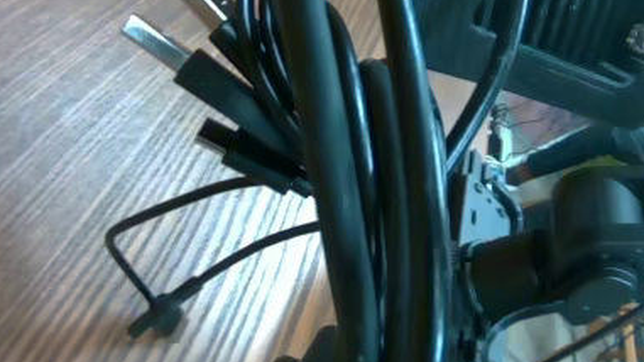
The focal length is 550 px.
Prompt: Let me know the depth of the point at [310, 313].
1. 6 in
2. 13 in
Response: 2

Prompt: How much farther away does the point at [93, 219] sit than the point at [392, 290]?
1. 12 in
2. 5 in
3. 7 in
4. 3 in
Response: 3

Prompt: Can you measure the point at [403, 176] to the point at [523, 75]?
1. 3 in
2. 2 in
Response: 2

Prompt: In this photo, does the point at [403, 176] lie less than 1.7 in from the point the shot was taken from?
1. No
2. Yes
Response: 1

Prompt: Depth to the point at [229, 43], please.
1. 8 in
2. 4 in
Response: 2

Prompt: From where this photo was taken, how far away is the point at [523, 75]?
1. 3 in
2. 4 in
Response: 2

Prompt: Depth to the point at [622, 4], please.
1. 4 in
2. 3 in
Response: 1

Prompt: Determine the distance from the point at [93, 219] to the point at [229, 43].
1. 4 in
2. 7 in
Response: 2

